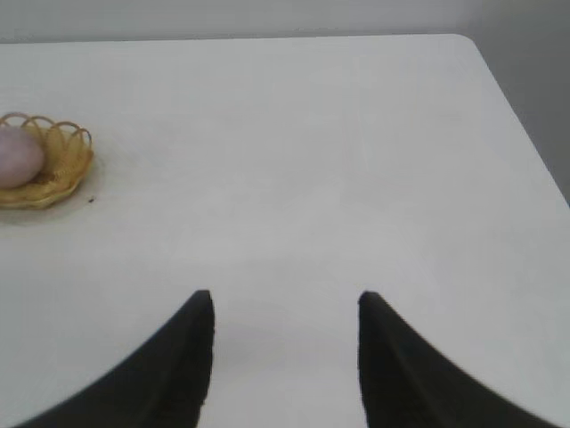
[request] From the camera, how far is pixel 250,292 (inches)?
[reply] Around 14.0 inches.
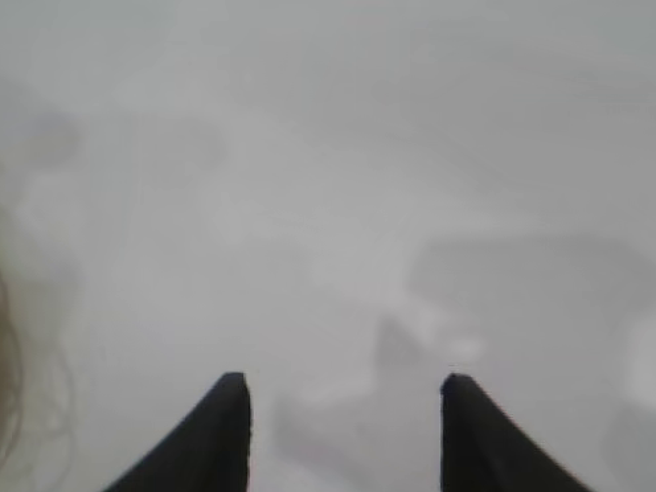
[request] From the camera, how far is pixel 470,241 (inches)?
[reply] Around 9.6 inches.
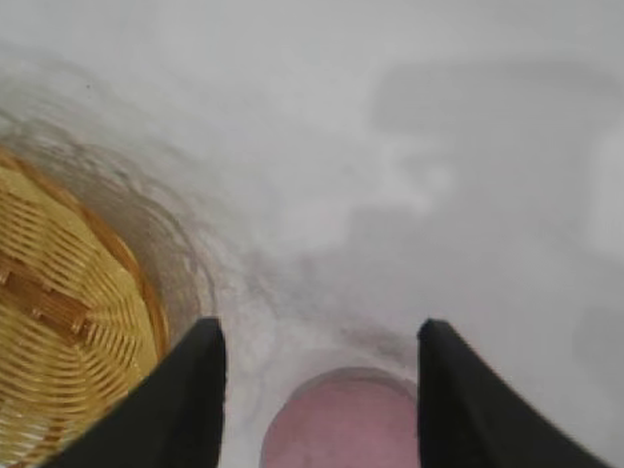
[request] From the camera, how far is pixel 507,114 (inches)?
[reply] Around 9.3 inches.
